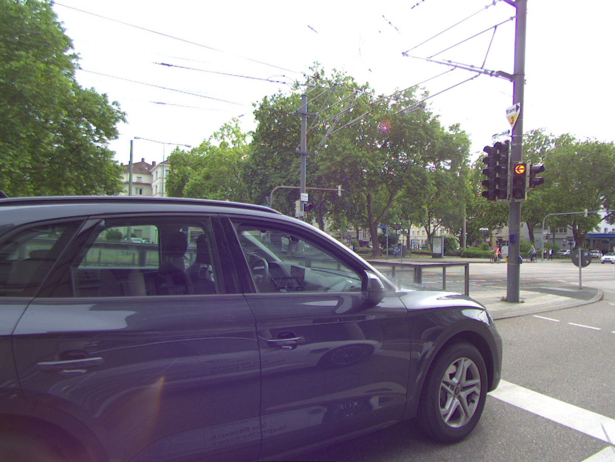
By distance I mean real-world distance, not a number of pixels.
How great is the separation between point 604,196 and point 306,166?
160 feet

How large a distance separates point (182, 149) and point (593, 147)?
64.9m

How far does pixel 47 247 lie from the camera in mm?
1563

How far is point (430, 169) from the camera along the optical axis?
4389 centimetres

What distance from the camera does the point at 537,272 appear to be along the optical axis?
18.2m

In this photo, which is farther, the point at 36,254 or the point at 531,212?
the point at 531,212

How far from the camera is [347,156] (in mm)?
34730

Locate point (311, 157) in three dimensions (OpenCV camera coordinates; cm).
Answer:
(43, -763, 4109)

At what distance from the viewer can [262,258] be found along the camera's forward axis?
3.63 meters

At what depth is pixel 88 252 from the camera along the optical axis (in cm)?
185

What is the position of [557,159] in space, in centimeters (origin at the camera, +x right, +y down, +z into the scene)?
(3954, -1094, 6162)

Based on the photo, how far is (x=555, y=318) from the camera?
7180mm

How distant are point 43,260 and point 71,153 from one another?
1302 inches

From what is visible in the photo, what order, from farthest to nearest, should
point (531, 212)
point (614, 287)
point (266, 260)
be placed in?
point (531, 212)
point (614, 287)
point (266, 260)

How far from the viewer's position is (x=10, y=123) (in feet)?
76.3

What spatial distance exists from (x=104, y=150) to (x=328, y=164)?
63.2 ft

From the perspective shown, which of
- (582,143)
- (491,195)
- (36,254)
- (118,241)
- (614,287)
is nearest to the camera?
(36,254)

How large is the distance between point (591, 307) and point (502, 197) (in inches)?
115

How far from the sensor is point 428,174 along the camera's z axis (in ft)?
122

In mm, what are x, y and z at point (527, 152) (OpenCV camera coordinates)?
(41954, -14384, 74186)

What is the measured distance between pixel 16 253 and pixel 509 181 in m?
9.68

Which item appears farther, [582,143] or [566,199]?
[566,199]

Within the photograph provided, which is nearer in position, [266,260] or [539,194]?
[266,260]
